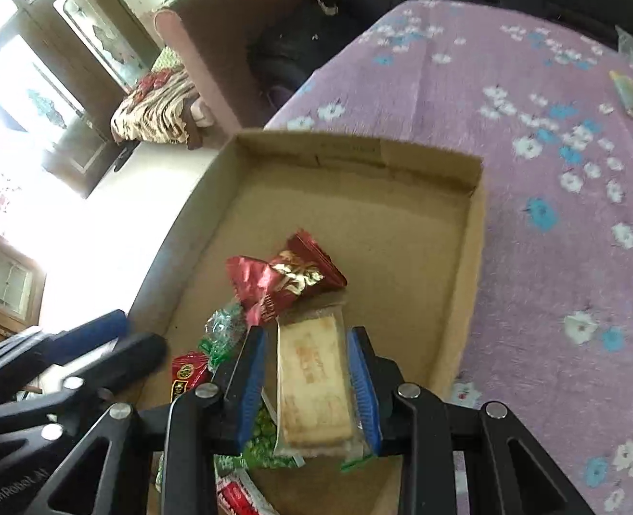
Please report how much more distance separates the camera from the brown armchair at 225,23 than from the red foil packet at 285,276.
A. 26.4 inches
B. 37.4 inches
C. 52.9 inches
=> A. 26.4 inches
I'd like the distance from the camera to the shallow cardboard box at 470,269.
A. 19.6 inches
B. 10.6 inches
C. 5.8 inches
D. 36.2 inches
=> C. 5.8 inches
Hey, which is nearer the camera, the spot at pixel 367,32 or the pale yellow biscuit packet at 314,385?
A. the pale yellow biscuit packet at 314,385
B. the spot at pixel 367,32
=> A. the pale yellow biscuit packet at 314,385
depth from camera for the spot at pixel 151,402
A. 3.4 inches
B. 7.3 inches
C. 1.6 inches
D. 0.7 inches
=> B. 7.3 inches
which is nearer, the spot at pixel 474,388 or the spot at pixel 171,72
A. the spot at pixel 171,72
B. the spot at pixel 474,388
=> B. the spot at pixel 474,388
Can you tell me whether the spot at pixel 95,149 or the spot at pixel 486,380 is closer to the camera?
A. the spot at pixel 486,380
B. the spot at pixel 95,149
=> A. the spot at pixel 486,380
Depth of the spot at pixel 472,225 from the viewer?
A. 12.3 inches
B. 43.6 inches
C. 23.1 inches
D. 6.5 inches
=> D. 6.5 inches
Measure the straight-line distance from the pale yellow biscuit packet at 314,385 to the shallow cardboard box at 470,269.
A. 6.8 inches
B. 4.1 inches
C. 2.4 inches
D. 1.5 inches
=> B. 4.1 inches
